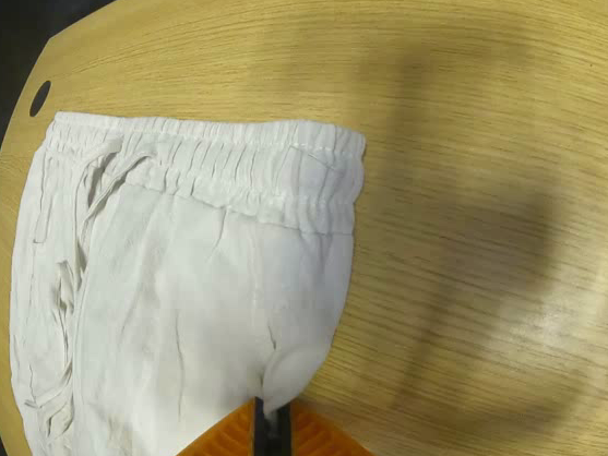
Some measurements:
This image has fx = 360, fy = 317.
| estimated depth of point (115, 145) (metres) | 0.202 |
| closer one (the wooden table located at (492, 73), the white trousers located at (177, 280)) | wooden table |
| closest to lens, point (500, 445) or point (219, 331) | point (500, 445) |
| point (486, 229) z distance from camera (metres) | 0.115 |
